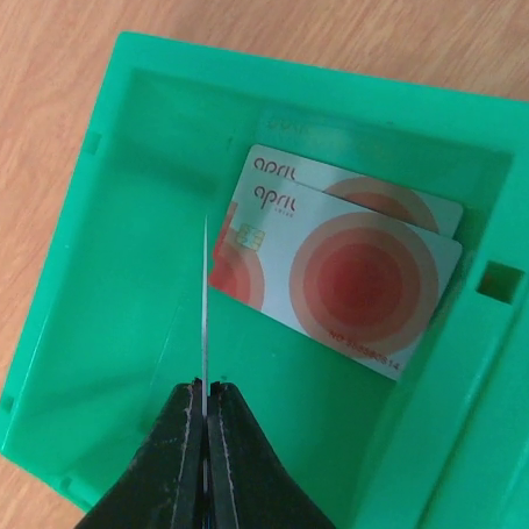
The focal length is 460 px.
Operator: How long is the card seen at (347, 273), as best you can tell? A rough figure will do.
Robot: That's around 9 cm.
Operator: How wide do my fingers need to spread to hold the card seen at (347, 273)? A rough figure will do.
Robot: I'd say 5 cm.
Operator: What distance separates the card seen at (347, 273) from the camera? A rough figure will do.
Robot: Maybe 17 cm.
